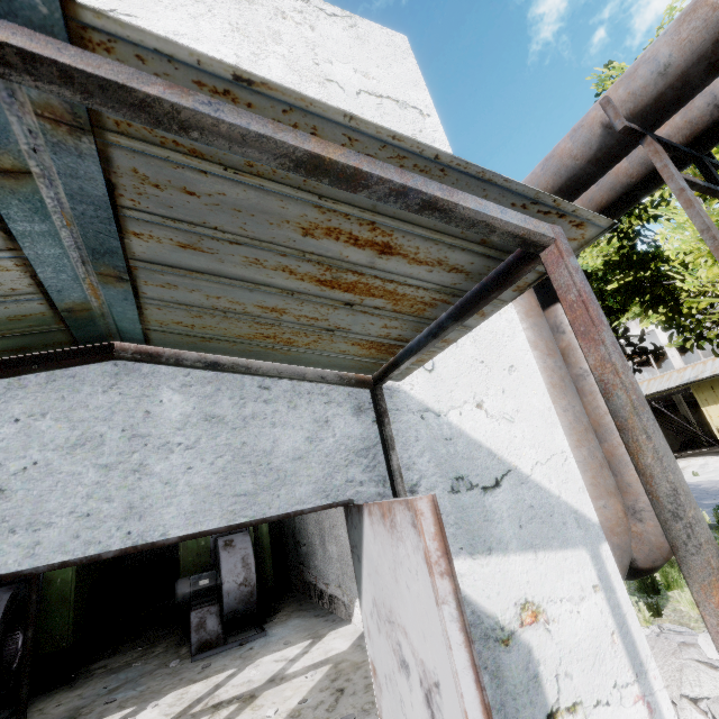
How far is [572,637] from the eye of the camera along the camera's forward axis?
2330 mm

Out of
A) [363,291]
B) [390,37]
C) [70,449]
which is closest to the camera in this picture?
[363,291]

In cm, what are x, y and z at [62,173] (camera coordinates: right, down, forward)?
(-82, -51, 99)

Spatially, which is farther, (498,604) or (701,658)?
(701,658)

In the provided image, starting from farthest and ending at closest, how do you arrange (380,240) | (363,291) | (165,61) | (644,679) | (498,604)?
(644,679), (498,604), (363,291), (380,240), (165,61)

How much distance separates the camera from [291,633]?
23.0 ft

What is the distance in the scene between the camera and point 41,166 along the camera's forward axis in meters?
0.97

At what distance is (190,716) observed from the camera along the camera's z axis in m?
4.69

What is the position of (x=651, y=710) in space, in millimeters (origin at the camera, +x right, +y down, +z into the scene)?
(1897, 2285, 2340)

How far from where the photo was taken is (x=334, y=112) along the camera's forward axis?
2.85 feet

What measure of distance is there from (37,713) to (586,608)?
8505 mm

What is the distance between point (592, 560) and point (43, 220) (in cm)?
363

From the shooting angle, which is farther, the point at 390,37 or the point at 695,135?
the point at 390,37

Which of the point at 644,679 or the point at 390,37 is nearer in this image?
the point at 644,679

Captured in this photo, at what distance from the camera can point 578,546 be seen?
2.64m

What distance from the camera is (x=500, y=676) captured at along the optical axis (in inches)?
81.0

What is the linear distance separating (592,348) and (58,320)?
207 cm

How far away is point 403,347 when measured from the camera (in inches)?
80.5

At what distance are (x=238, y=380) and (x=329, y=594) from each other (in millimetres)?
7654

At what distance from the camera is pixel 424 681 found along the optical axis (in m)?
1.14

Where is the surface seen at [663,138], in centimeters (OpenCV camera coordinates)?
(283, -206, 335)

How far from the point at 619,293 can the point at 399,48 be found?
639 centimetres

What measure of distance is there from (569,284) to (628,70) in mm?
3495
